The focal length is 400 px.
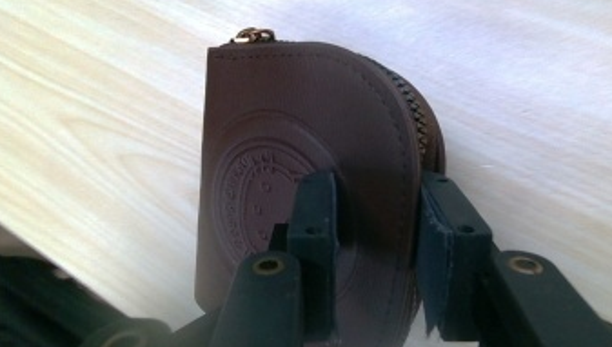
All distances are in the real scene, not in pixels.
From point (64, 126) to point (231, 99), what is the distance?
132mm

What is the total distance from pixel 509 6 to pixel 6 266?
36.1 cm

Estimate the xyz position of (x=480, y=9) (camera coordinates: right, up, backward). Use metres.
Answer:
(0.061, 0.058, -0.135)

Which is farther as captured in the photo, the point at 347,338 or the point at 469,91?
the point at 469,91

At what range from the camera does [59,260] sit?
0.216 meters

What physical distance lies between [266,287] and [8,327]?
0.302m

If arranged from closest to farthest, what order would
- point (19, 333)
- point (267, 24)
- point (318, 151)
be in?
1. point (318, 151)
2. point (267, 24)
3. point (19, 333)

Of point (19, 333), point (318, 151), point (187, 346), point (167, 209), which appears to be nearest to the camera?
point (187, 346)

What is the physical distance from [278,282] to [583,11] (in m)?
0.132

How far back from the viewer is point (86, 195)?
8.14 inches

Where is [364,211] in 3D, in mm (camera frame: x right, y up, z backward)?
(14, -9, -96)

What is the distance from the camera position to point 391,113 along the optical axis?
0.090 meters

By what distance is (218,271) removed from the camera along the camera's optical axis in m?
0.141

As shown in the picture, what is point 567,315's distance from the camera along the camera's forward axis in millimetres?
54

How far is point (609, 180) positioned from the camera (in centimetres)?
12.3

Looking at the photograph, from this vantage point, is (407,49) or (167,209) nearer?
(407,49)

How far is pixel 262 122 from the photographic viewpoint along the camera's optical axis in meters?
0.115

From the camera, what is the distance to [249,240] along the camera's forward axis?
0.127 m

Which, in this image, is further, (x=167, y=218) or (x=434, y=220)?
(x=167, y=218)

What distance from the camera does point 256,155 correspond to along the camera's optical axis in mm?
118

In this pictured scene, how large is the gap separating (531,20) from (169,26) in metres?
0.148

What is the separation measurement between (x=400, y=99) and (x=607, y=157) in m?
0.085

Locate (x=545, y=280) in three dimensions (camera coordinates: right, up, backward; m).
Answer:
(0.040, -0.018, -0.062)
